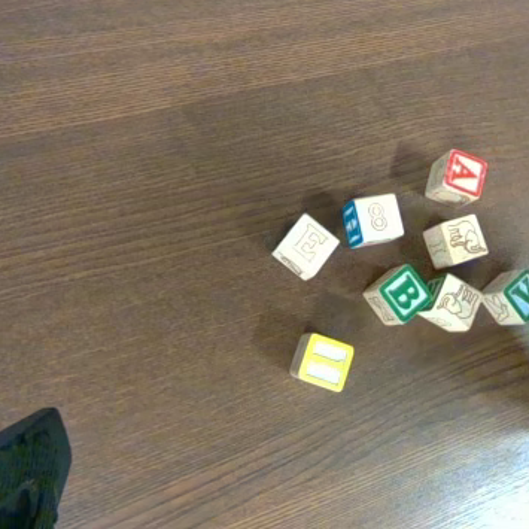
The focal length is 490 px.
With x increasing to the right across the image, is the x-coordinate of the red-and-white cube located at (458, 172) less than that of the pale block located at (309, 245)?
no
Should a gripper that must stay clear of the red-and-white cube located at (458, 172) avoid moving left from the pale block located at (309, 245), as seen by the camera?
no
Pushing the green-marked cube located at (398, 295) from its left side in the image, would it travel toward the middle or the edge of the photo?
the edge
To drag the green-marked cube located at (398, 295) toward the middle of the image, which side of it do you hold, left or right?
left
